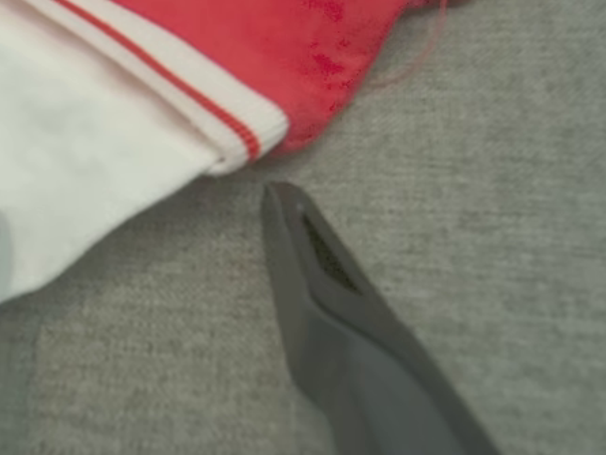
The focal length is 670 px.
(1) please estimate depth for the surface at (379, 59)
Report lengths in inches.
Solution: Around 5.1in.
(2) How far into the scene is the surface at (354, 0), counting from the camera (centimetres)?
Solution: Depth: 12.5cm.
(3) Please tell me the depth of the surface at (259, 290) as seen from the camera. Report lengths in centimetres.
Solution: About 10.6cm.
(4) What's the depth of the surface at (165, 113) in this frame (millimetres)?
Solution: Somewhere near 107mm.
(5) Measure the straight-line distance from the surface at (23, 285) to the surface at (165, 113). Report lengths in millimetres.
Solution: It's about 36mm.
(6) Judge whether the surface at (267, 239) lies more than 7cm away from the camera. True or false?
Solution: True
